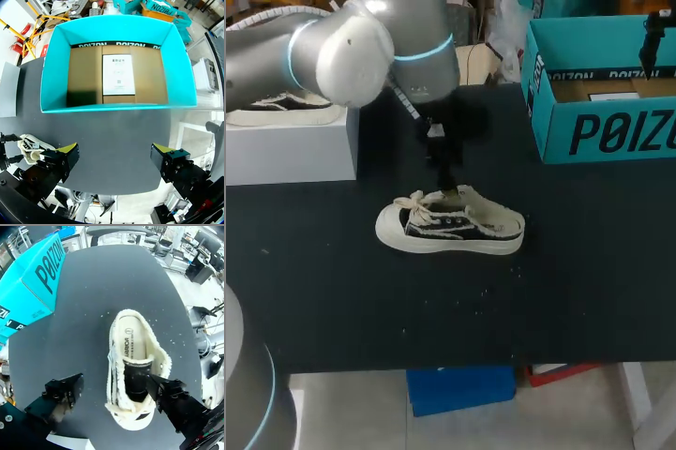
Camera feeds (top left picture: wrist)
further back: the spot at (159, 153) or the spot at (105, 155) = The spot at (105, 155).
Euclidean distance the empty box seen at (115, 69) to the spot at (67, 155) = 33 centimeters.
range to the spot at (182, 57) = 20 centimeters.
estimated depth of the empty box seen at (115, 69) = 34 centimeters.
